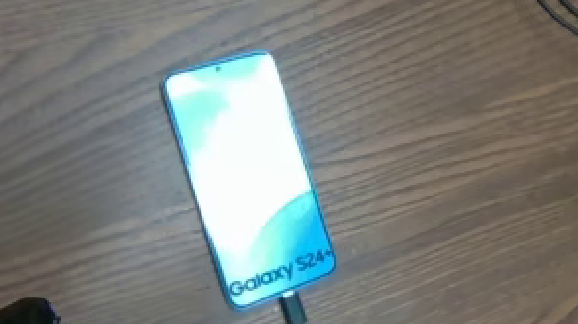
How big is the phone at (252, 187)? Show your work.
Real size ≈ 15.5 cm
Edge pixels: (213, 62), (284, 289)
Apparent size = √((284 - 213)² + (289 - 62)²) = 238 px
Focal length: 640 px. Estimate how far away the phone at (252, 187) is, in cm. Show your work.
Distance from the camera = focal length · real size / apparent size = 640 · 15.5 / 238 = 41.7 cm
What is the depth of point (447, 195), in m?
0.476
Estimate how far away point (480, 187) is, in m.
0.487
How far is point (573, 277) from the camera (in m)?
0.502
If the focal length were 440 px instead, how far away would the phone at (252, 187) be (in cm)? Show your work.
Distance from the camera = focal length · real size / apparent size = 440 · 15.5 / 238 = 28.7 cm
